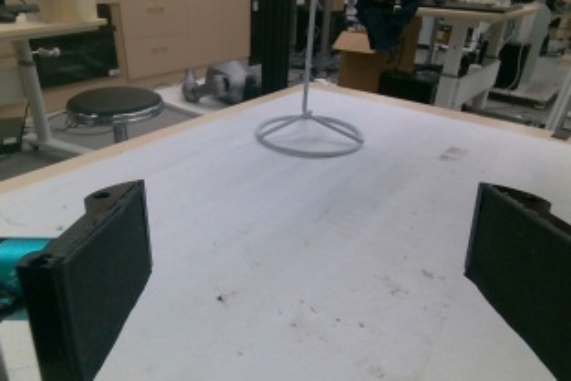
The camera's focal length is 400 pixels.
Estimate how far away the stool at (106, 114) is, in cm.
124.4
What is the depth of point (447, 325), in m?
0.241
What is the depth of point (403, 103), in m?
0.676
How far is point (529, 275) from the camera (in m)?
0.076
